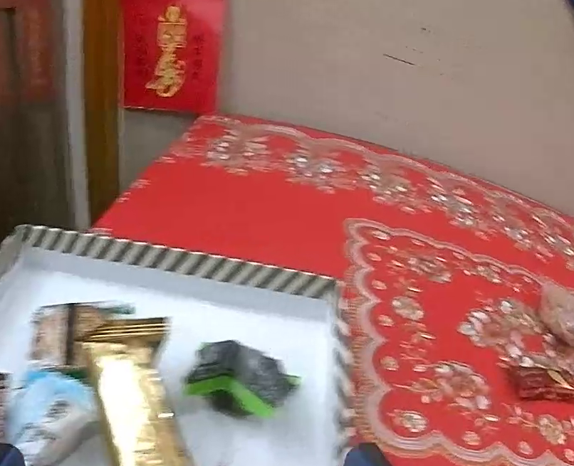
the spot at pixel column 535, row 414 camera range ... 27.3 centimeters
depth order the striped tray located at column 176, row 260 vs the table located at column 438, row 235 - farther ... the table
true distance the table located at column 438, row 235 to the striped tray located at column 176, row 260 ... 32.1 centimeters
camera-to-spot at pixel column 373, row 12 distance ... 64.1 centimeters
